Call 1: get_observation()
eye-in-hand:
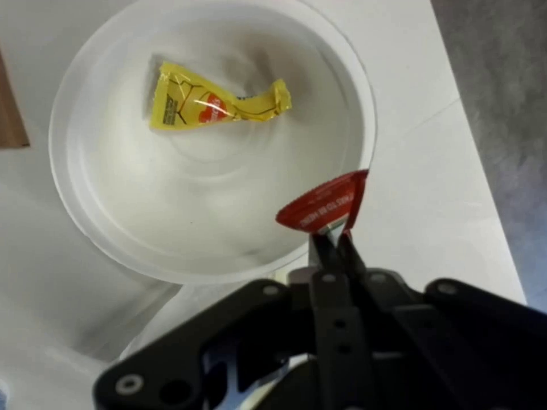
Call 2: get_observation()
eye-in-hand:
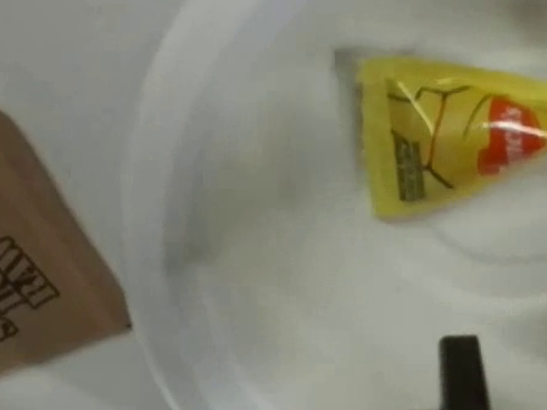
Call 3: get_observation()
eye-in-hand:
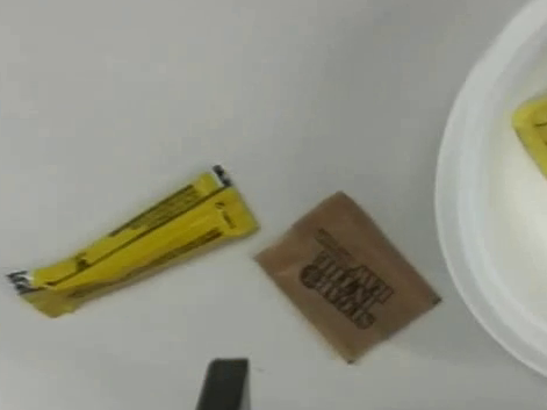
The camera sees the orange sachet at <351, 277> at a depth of 34.0cm.
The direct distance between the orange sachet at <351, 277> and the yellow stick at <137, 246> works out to 8.8cm.
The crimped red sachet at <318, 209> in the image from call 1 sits 15.9cm from the camera.
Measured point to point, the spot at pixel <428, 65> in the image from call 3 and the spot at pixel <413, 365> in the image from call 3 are 12.7cm apart.
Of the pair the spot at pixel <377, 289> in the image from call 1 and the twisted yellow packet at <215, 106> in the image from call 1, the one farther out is the twisted yellow packet at <215, 106> in the image from call 1.
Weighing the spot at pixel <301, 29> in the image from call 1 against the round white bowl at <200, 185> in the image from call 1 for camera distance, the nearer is the spot at pixel <301, 29> in the image from call 1.
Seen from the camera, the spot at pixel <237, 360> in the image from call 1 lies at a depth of 11.2cm.
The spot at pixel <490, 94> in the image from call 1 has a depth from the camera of 132.2cm.
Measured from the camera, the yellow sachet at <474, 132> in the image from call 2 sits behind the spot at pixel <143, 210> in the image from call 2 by 2.6cm.
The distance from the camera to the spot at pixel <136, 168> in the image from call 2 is 14.9cm.
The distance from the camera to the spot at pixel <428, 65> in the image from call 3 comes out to 30.6cm.
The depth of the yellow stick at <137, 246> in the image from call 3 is 35.0cm.
